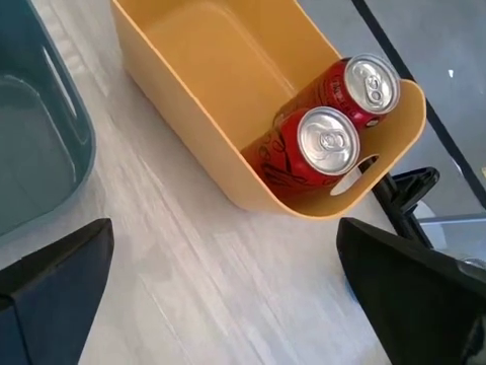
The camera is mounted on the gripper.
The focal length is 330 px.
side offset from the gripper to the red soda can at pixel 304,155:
7 centimeters right.
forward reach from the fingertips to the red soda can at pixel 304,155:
14 centimeters.
